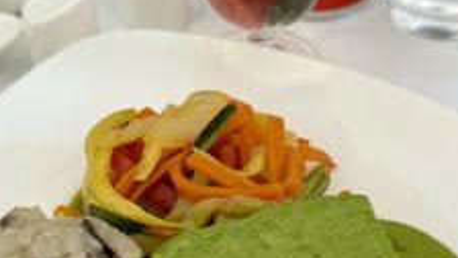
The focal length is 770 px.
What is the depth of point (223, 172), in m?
0.293
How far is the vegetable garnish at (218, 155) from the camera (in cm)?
29.9
